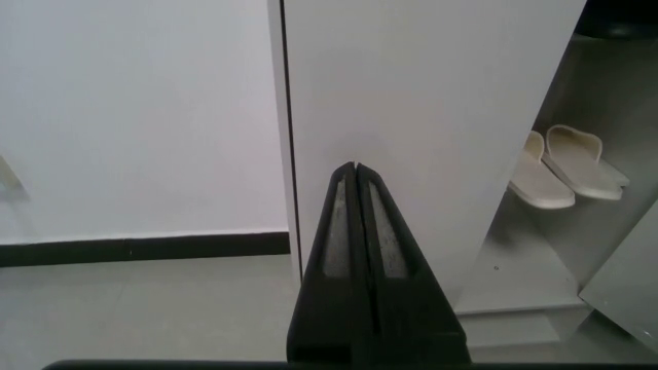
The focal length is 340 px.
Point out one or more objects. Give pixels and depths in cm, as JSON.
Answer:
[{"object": "white slippers", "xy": [576, 165], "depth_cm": 54.6}]

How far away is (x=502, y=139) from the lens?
0.385 metres

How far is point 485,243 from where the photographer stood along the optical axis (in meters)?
0.748

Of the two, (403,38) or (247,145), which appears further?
(247,145)

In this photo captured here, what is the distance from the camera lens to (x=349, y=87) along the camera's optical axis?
1.066ft

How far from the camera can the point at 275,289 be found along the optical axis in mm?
823

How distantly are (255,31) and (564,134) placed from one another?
566mm

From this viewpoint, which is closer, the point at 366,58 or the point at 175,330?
the point at 366,58

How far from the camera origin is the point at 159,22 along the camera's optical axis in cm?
56.0

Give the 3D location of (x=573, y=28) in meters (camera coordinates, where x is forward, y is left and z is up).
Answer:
(0.309, -0.227, 0.150)

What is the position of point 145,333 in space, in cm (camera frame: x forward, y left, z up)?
(75.0, 40.7, -32.1)

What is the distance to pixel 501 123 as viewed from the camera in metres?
0.371

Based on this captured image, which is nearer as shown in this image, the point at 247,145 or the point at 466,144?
the point at 466,144

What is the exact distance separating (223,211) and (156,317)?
0.935ft

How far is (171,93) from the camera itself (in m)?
0.632

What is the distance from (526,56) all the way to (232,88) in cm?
48.8

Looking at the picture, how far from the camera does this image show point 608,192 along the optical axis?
488 mm

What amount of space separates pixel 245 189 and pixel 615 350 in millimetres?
896
